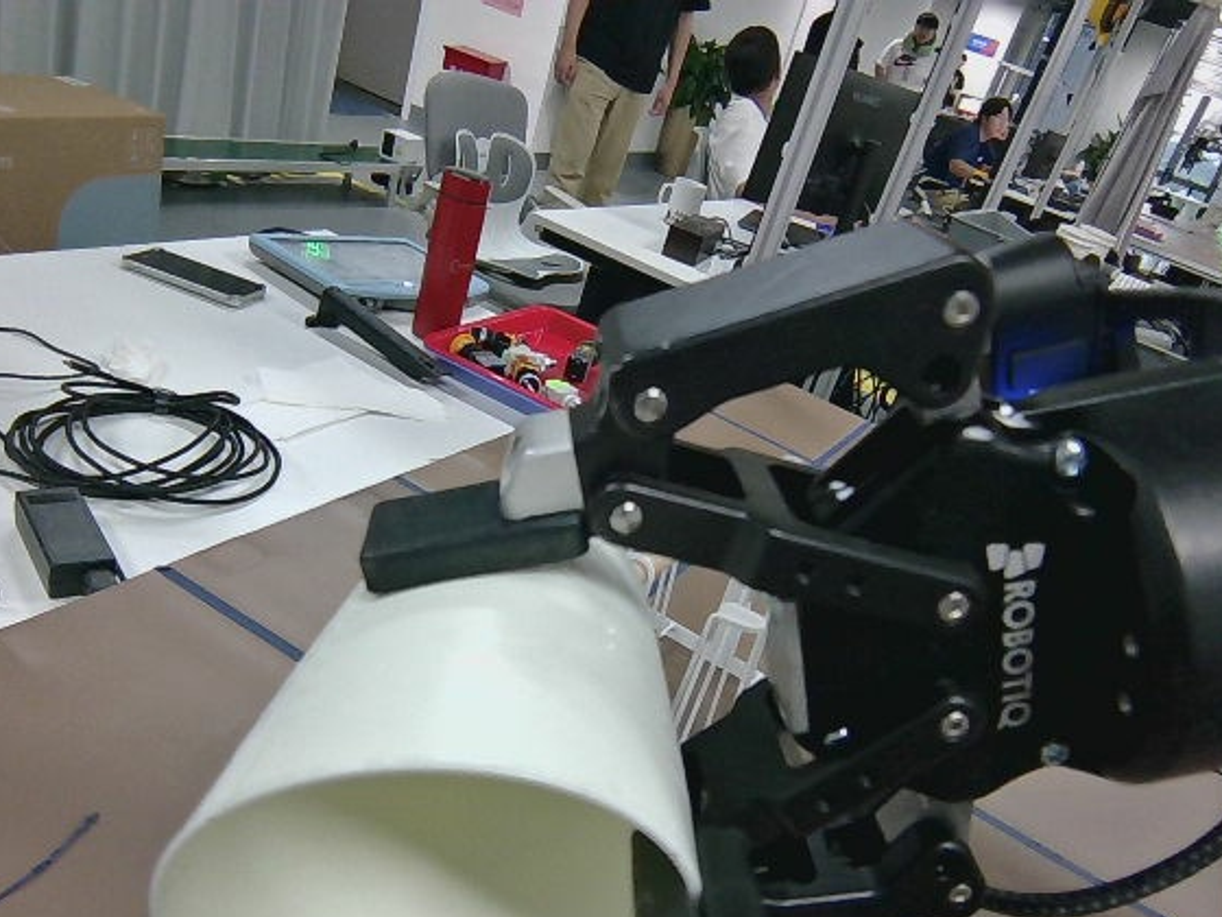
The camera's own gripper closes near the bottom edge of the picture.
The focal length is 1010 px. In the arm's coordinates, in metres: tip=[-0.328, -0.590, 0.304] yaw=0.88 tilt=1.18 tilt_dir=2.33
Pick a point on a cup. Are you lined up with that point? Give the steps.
Cup: pixel (448, 808)
Spot straight below the gripper: (703, 890)
Offset right in the image ≈ -0.041 m
Offset up in the image ≈ 0.027 m
Image right, in the arm's axes = (cos(yaw), sin(yaw)) = (cos(0.88), sin(0.88)) = (0.637, 0.771)
Image up, in the arm's axes = (-sin(yaw), cos(yaw)) = (-0.771, 0.637)
Move = offset right * image right + offset up * image up = -0.041 * (0.637, 0.771) + 0.027 * (-0.771, 0.637) = (-0.047, -0.014) m
Goal = tip + move = (-0.328, -0.590) + (-0.047, -0.014) = (-0.375, -0.604) m
Distance to move = sqrt((-0.047)^2 + (-0.014)^2) = 0.049 m
Lined up (within 0.02 m)? 0.049 >= 0.02, so no
